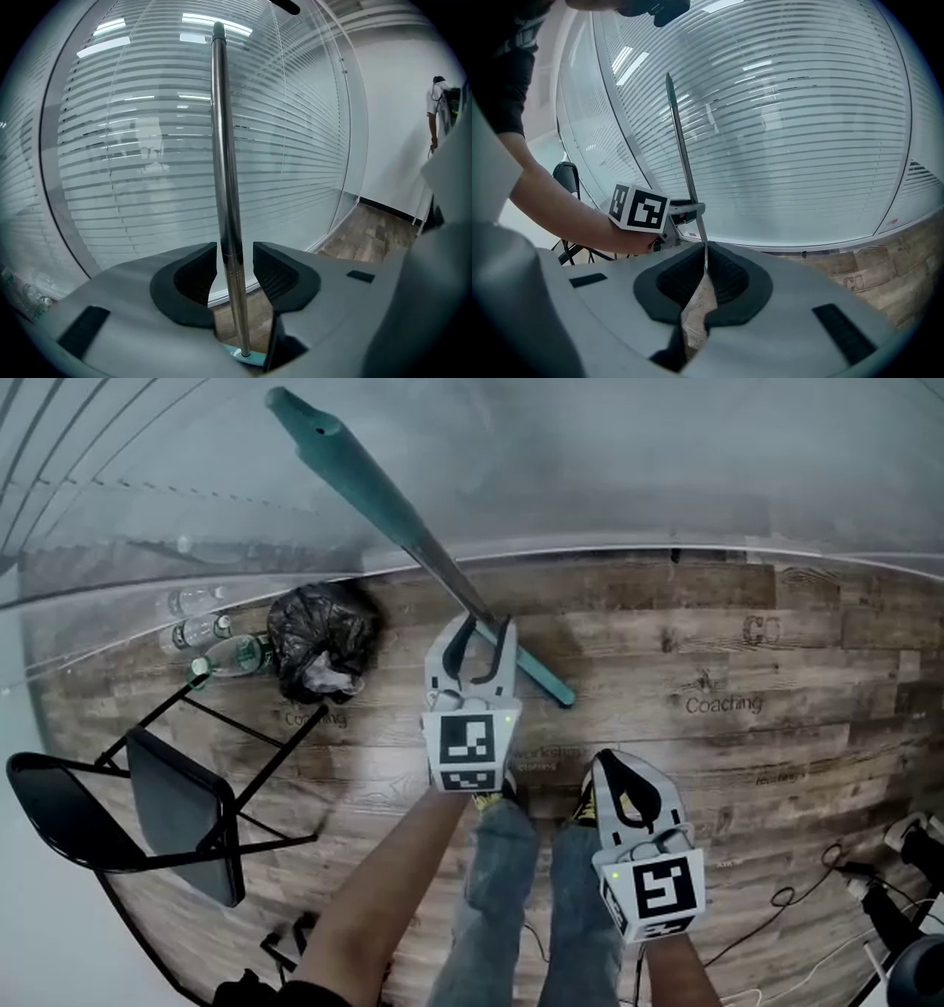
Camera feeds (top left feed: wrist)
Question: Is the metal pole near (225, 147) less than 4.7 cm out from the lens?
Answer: No.

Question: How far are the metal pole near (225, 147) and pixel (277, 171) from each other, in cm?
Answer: 25.5 cm.

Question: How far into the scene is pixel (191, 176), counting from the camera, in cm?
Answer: 21.4 cm.

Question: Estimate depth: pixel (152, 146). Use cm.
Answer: 16.6 cm.

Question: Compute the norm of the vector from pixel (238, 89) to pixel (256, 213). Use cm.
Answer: 31.2 cm.

